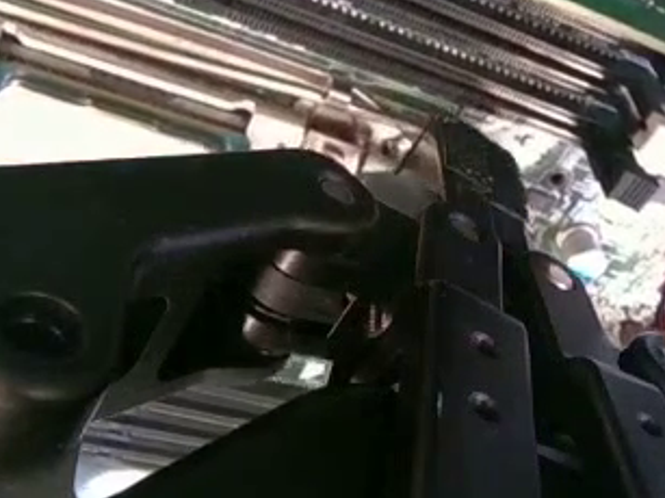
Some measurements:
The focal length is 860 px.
Tell which is farther away: pixel column 453, row 109 or pixel column 520, row 477.
[A] pixel column 520, row 477
[B] pixel column 453, row 109
Answer: [B]
Is pixel column 659, row 221 farther from the camera than pixel column 9, row 126?
[A] Yes
[B] No
Answer: [A]
Distance between pixel column 659, row 221 and pixel column 464, row 334 please
[A] 9.6 cm
[B] 3.4 cm
[C] 5.7 cm
Answer: [A]
Could you work out the distance between pixel column 520, row 477 and pixel column 44, row 143?
[A] 22.4 cm
[B] 10.4 cm
Answer: [B]
Which is farther away in this picture, pixel column 451, row 107 or pixel column 464, row 334?
[A] pixel column 464, row 334
[B] pixel column 451, row 107
Answer: [B]
Estimate the distance between the camera and pixel column 44, row 143.
[A] 4.4 cm
[B] 8.0 cm
[C] 14.7 cm
Answer: [C]
